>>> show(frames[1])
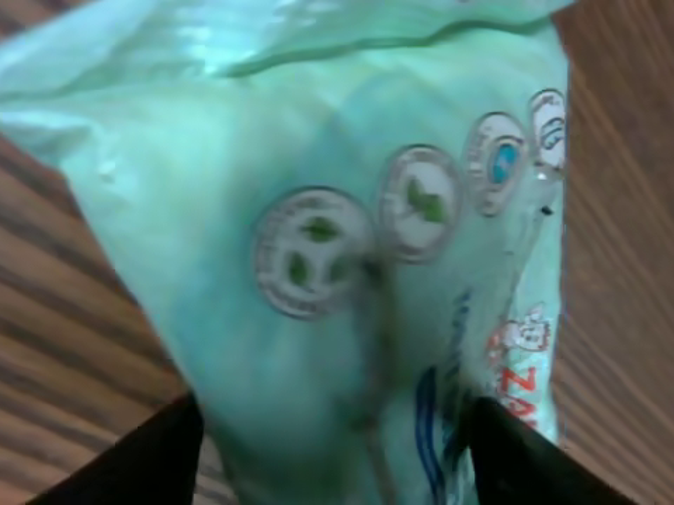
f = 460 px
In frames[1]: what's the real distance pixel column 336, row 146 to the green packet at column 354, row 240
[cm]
1.6 centimeters

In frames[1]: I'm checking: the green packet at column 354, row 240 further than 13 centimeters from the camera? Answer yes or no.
No

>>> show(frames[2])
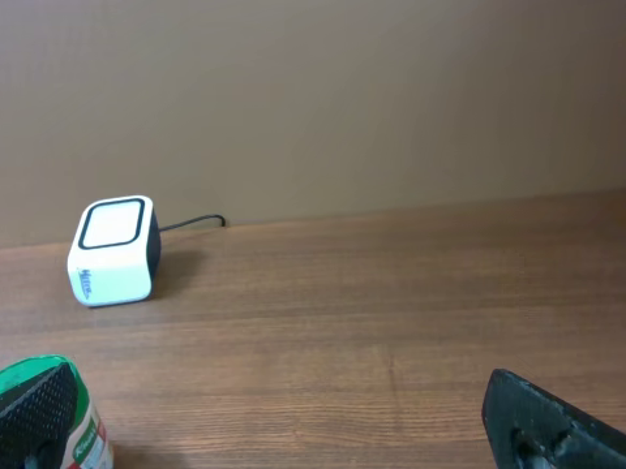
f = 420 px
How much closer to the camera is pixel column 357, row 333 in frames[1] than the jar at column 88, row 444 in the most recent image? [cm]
16.4 centimeters

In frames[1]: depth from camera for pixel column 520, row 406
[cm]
11.0 centimeters

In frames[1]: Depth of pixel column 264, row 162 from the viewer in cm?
7.2 centimeters

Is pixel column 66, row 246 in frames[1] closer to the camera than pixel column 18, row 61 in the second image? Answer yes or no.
Yes

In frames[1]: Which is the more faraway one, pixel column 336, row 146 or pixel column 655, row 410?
Pixel column 655, row 410

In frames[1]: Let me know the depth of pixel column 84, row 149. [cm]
7.0 centimeters

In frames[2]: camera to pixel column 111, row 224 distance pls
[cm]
48.7 centimeters

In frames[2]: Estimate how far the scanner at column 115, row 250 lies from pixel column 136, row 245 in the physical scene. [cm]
2.3 centimeters

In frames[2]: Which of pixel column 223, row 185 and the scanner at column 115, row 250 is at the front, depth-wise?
The scanner at column 115, row 250

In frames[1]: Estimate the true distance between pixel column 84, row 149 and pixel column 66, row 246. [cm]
2.2 centimeters

